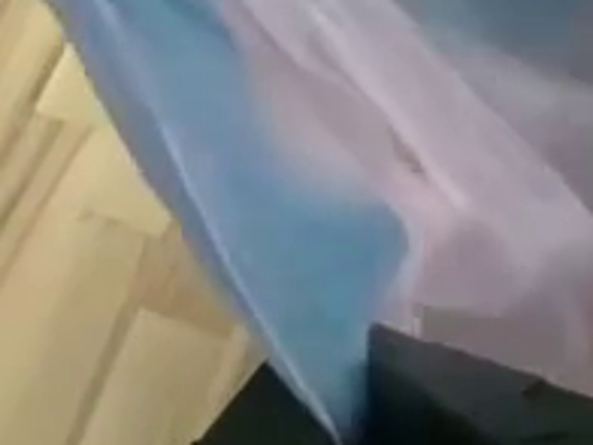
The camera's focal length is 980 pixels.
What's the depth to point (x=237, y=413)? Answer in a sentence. Its depth is about 8.3 centimetres.
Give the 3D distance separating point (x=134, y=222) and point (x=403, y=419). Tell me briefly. About 39.0 centimetres, straight-line.
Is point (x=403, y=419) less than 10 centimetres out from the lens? Yes
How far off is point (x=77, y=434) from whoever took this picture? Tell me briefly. Depth: 42.8 centimetres.
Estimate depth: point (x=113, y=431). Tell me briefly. Approximately 43.1 centimetres.
